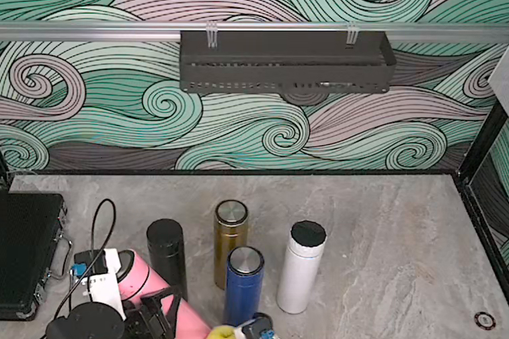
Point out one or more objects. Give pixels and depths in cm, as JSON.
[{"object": "gold thermos", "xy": [231, 219], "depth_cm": 86.6}, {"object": "white thermos", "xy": [307, 241], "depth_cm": 83.0}]
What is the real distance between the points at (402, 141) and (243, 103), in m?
0.420
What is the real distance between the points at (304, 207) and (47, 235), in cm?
59.0
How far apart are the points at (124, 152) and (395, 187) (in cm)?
68.1
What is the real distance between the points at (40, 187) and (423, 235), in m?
0.922
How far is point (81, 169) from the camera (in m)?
1.267
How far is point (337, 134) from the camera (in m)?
1.203
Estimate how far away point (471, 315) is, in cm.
98.1
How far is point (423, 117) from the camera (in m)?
1.173
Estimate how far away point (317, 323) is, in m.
0.974
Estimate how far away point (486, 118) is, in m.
1.144
